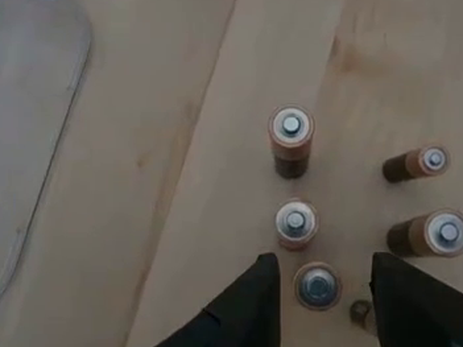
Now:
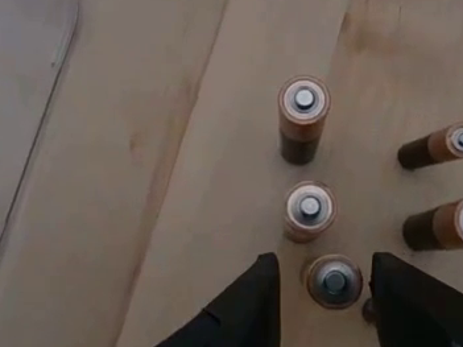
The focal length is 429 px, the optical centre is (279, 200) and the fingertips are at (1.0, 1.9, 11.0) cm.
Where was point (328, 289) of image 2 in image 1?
[312, 293]
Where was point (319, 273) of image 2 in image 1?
[304, 279]
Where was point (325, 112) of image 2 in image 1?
[310, 136]
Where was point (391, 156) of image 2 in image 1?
[376, 169]
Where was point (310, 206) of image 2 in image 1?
[295, 220]
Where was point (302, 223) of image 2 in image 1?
[289, 235]
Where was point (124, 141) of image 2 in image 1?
[132, 161]
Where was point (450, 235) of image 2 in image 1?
[422, 244]
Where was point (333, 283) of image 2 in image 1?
[316, 287]
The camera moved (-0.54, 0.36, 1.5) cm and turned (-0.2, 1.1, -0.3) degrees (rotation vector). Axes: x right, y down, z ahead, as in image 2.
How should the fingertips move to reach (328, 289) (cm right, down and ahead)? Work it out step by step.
Match in image 1: (312, 293)
Lens distortion: small
Without the rotation = (312, 293) rotated by (0.2, -1.1, 0.3) degrees = (303, 291)
Shift in x = 303 - 328 = -25 px
Pixels from centre = 303 - 279 = 24 px
Depth = (focal length * move right - pixels from centre * move ahead) / shift = (429 * (-0.54) - 24 * 1.5) / (-25) = (-231.66 - 36) / (-25) = -267.66 / (-25) = 10.7 cm
Right of the camera = (x - centre x) * depth / focal length = (328 - 279) * 10.7 / 429 = 1.2 cm
Down from the camera = (y - centre y) * depth / focal length = (289 - 200) * 10.7 / 429 = 2.2 cm
From the fingertips = (right, down, depth) - fingertips = (1.2, 2.2, 10.7) - (1.0, 1.9, 11.0) = (0.2, 0.3, -0.3) cm
Would closing now pinch that exact spot? yes
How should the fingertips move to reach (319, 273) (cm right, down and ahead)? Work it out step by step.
Match in image 1: (304, 279)
Lens distortion: small
Without the rotation = (304, 279) rotated by (0.2, -1.1, 0.3) degrees = (295, 277)
Shift in x = 295 - 319 = -24 px
Pixels from centre = 295 - 279 = 16 px
Depth = (focal length * move right - pixels from centre * move ahead) / shift = (429 * (-0.54) - 16 * 1.5) / (-24) = (-231.66 - 24) / (-24) = -255.66 / (-24) = 10.7 cm
Right of the camera = (x - centre x) * depth / focal length = (319 - 279) * 10.7 / 429 = 1.0 cm
Down from the camera = (y - centre y) * depth / focal length = (273 - 200) * 10.7 / 429 = 1.8 cm
From the fingertips = (right, down, depth) - fingertips = (1.0, 1.8, 10.7) - (1.0, 1.9, 11.0) = (0.0, -0.1, -0.3) cm
Would closing now pinch that exact spot? yes
